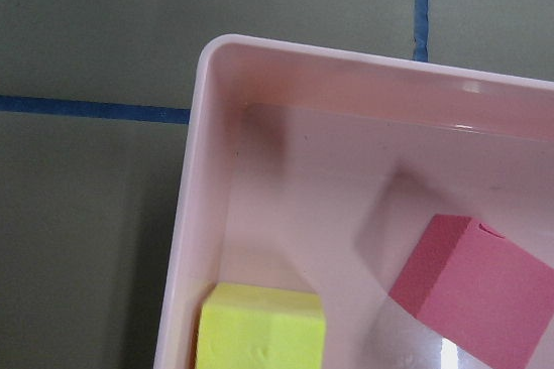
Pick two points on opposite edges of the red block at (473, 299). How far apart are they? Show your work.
Physical size: about 6.0 cm
Edges: (449, 339), (511, 242)
Size in pixels = sqrt((511 - 449)^2 + (339 - 242)^2) = 115 px
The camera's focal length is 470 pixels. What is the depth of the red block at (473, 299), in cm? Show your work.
Distance = focal length * physical size / size in pixels = 470 * 6.0 / 115 = 24.5 cm
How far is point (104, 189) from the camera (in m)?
0.297
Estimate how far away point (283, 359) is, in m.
0.239
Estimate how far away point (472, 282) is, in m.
0.246
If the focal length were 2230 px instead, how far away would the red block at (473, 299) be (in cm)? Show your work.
Distance = focal length * physical size / size in pixels = 2230 * 6.0 / 115 = 116.3 cm
